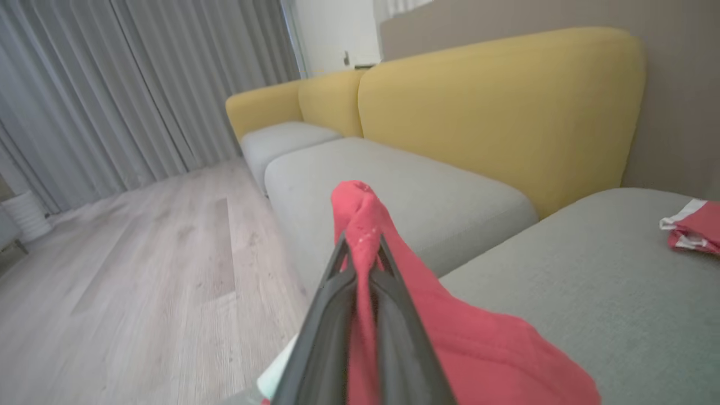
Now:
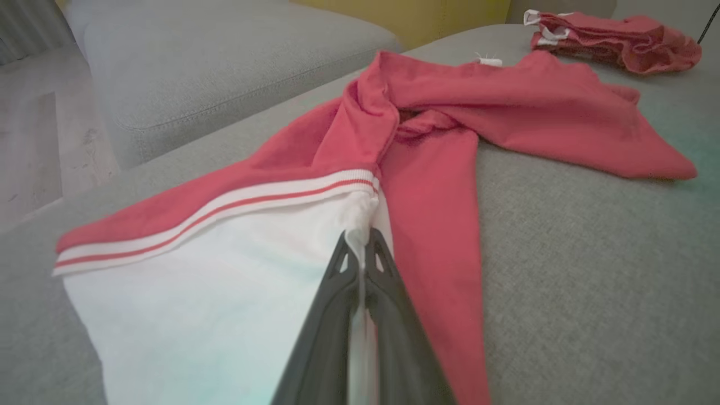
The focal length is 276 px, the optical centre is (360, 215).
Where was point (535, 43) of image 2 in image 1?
[673, 243]
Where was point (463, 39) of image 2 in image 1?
[598, 222]
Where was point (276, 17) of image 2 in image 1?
[422, 180]
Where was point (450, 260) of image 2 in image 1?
out of view
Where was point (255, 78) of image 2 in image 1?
[419, 242]
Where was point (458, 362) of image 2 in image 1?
out of view
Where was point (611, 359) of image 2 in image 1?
out of view
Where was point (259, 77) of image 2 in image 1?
[422, 241]
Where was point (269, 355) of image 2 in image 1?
out of view
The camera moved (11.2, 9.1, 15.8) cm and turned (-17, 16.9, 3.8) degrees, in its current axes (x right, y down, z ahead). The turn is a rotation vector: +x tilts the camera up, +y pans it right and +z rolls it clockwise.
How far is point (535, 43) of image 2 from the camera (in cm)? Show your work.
Match in image 1: (673, 243)
Lens distortion: too large to triangulate
Depth ≈ 31.1 cm
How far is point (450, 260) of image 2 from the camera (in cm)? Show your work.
Match in image 1: out of view, so can't triangulate
Depth ≈ 12.1 cm
